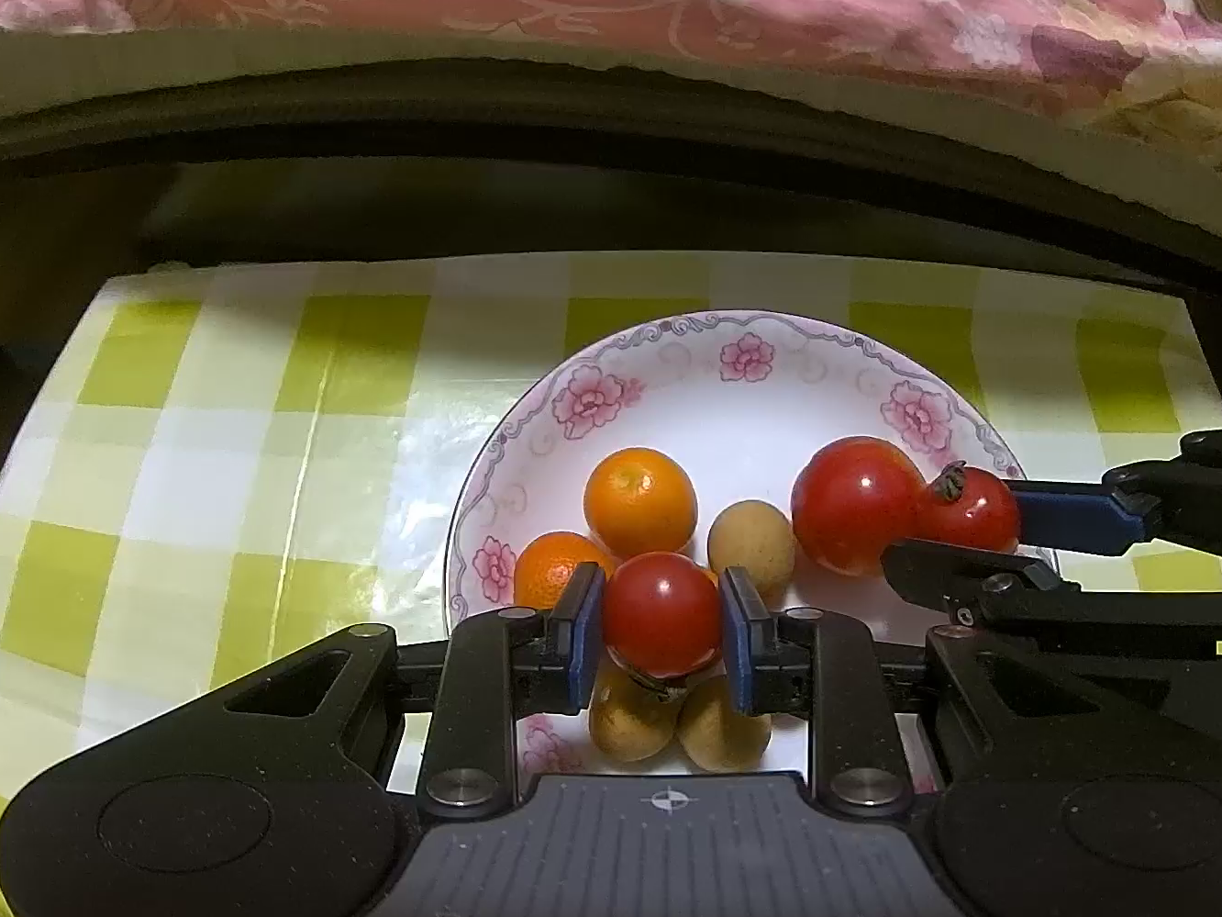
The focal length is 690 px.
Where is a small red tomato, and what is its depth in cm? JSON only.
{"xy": [856, 499], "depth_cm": 18.1}
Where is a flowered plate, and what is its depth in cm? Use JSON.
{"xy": [739, 396], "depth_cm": 23.3}
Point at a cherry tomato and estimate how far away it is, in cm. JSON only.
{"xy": [969, 508], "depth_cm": 16.3}
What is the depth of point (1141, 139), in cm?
19.9
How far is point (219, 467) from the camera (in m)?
0.211
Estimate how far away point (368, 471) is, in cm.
21.8
